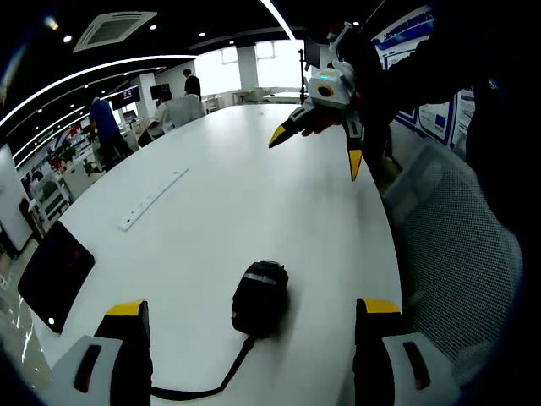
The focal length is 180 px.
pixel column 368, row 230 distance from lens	31cm.
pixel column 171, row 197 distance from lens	44cm.
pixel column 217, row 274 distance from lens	27cm.
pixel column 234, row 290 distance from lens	24cm.
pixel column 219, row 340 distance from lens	19cm.
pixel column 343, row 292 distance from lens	23cm.
